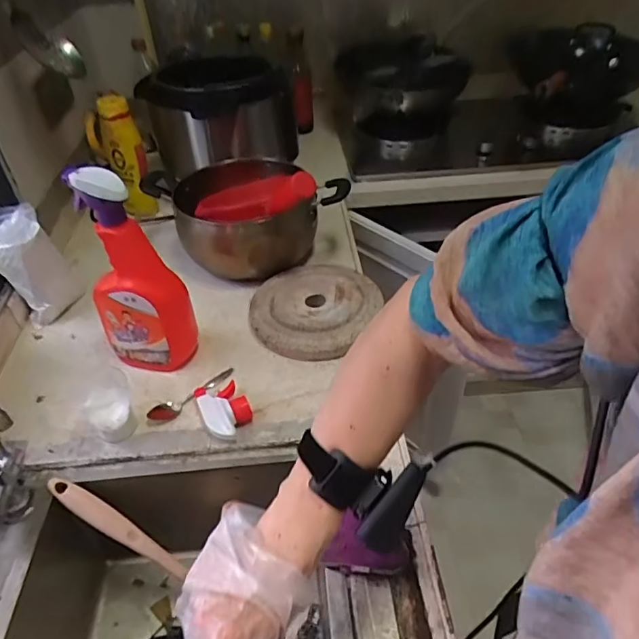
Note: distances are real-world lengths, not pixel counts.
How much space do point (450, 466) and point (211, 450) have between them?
1026 mm

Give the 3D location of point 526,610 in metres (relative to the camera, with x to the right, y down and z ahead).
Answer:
(0.106, 0.149, 0.267)

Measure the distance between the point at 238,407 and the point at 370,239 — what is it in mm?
667

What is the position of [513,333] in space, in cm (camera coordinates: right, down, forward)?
(11.0, 0.8, 29.5)

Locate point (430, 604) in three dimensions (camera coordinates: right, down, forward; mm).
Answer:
(105, 271, 496)

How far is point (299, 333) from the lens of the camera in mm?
769

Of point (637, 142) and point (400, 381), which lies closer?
point (637, 142)

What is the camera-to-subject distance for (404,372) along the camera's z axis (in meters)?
0.376

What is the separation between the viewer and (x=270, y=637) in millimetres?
368

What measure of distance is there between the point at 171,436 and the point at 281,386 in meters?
0.158

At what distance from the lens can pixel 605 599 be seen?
244mm

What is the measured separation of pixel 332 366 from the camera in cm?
75.9

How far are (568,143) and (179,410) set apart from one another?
4.113 ft

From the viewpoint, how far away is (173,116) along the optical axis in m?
1.014

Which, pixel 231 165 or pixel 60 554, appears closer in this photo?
pixel 60 554

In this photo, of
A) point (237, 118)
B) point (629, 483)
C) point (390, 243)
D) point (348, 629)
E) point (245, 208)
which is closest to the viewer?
point (629, 483)

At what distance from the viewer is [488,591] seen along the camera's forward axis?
137.6cm

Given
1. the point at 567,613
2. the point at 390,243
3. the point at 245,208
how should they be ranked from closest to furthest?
the point at 567,613, the point at 245,208, the point at 390,243

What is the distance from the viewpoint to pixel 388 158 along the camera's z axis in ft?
4.842

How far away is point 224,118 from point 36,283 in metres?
0.463

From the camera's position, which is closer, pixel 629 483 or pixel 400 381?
pixel 629 483

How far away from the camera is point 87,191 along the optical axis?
1.994 feet

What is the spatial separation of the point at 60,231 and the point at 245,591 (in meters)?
0.814
